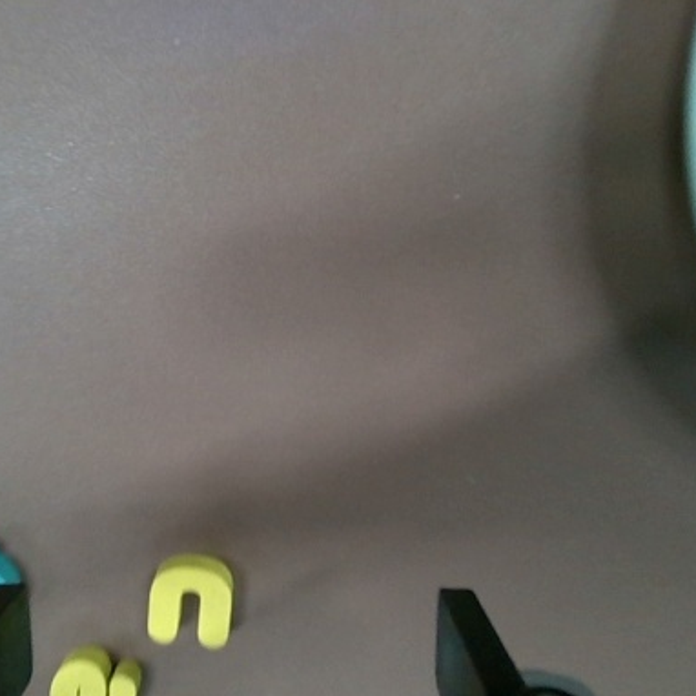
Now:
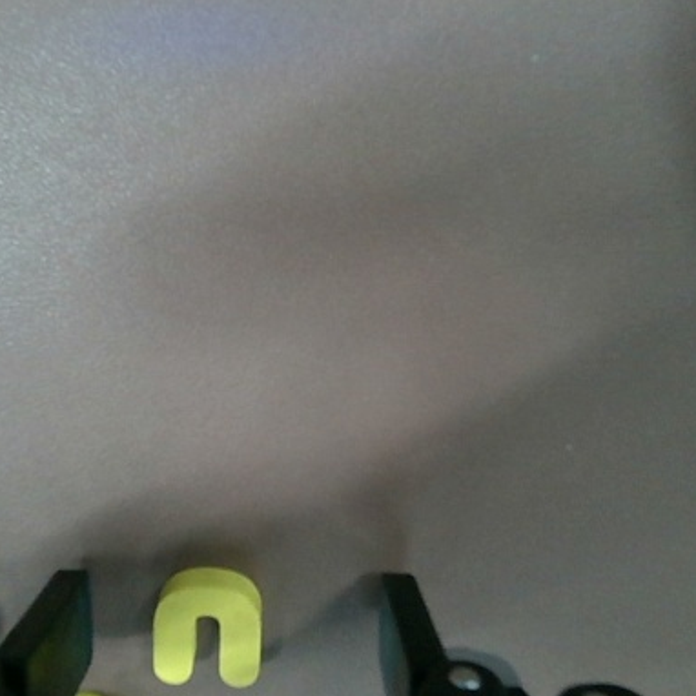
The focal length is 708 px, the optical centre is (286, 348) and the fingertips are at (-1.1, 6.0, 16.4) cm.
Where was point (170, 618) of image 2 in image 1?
[162, 592]
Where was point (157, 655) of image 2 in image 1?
[151, 619]
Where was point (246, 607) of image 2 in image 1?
[221, 587]
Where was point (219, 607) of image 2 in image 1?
[200, 585]
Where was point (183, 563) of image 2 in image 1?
[176, 547]
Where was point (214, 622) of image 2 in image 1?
[196, 596]
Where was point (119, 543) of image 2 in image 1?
[128, 528]
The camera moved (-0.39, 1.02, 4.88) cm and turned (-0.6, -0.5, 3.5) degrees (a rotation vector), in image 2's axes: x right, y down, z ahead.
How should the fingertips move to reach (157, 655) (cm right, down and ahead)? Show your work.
Same point in image 1: (151, 619)
Lens distortion: small
Corrected for the turn = (151, 619) rotated by (0.6, 0.5, -3.5) degrees = (174, 618)
Parallax in y = 618 - 655 = -37 px
Pixels from centre = 618 - 348 = 270 px
Depth = (focal length × move down - pixels from centre × move ahead) / parallax = (708 × 1.02 - 270 × 4.88) / (-37) = (722.16 - 1317.6) / (-37) = -595.44 / (-37) = 16.1 cm
Right of the camera = (x - centre x) × depth / focal length = (157 - 286) × 16.1 / 708 = -2.9 cm
Down from the camera = (y - centre y) × depth / focal length = (655 - 348) × 16.1 / 708 = 7.0 cm
Offset = (right, down, depth) - fingertips = (-2.9, 7.0, 16.1) - (-1.1, 6.0, 16.4) = (-1.8, 1.0, -0.3) cm
Would the fingertips close on that exact spot? maybe
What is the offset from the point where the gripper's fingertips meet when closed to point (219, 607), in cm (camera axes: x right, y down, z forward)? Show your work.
Same point in image 1: (200, 585)
Lens distortion: small
Corrected for the turn = (200, 585) rotated by (0.6, 0.5, -3.5) degrees = (221, 581)
Parallax in y = 581 - 607 = -26 px
Pixels from centre = 581 - 348 = 233 px
Depth = (focal length × move down - pixels from centre × move ahead) / parallax = (708 × 1.02 - 233 × 4.88) / (-26) = (722.16 - 1137.04) / (-26) = -414.88 / (-26) = 16.0 cm
Right of the camera = (x - centre x) × depth / focal length = (219 - 286) × 16.0 / 708 = -1.5 cm
Down from the camera = (y - centre y) × depth / focal length = (607 - 348) × 16.0 / 708 = 5.9 cm
Offset = (right, down, depth) - fingertips = (-1.5, 5.9, 16.0) - (-1.1, 6.0, 16.4) = (-0.4, -0.1, -0.4) cm
Would the fingertips close on that exact spot? yes
